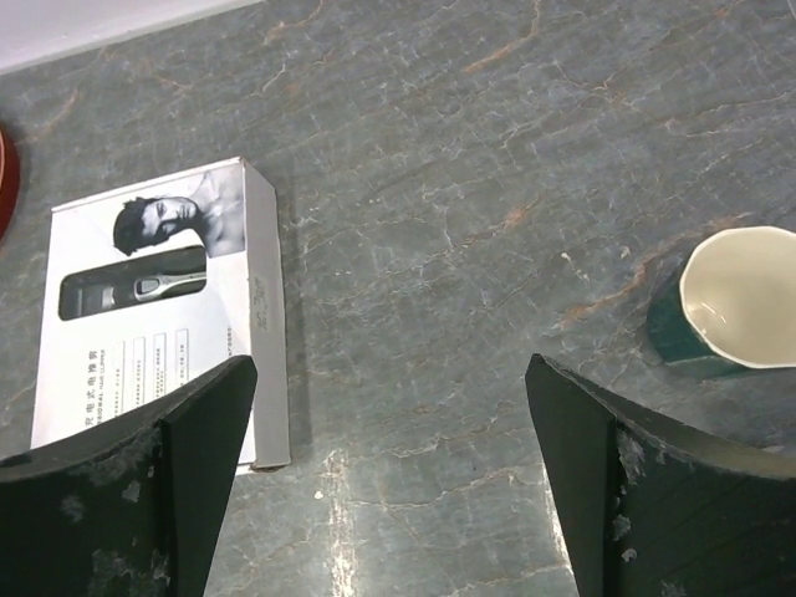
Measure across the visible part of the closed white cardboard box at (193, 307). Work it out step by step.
True size ≈ 22.1 cm
Opposite edges: (45, 294), (284, 316)
Size in pixels = √((284 − 45)² + (316 − 294)²) = 240 px
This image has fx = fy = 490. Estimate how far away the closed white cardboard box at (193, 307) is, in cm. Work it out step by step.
Distance from the camera = focal length × true size / size in pixels = 490 × 22.1 / 240 = 45.1 cm
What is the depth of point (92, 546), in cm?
7.0
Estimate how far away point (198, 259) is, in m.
0.42
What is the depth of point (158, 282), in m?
0.42
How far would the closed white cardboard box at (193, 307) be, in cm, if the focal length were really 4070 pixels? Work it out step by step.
Distance from the camera = focal length × true size / size in pixels = 4070 × 22.1 / 240 = 374.8 cm
